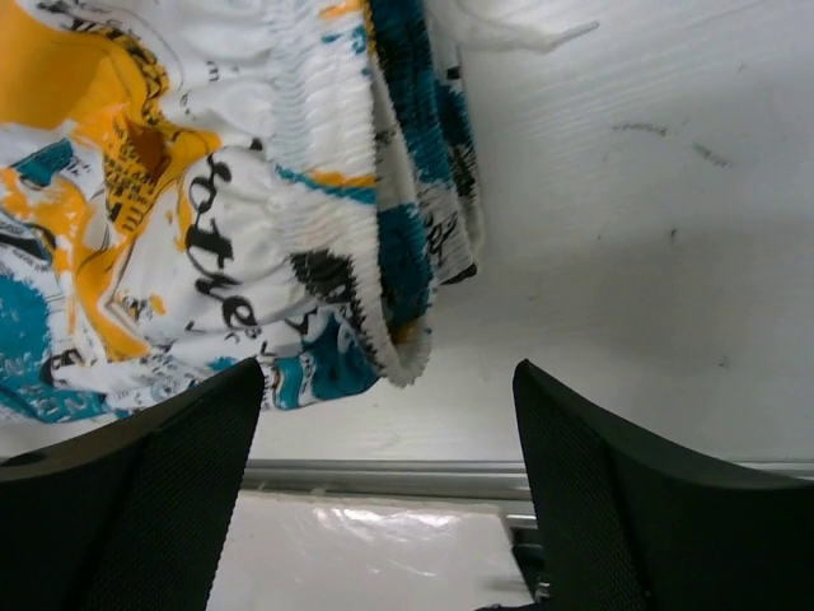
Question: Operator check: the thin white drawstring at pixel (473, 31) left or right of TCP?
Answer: right

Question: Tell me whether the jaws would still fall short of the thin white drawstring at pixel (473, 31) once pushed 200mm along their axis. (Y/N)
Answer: N.

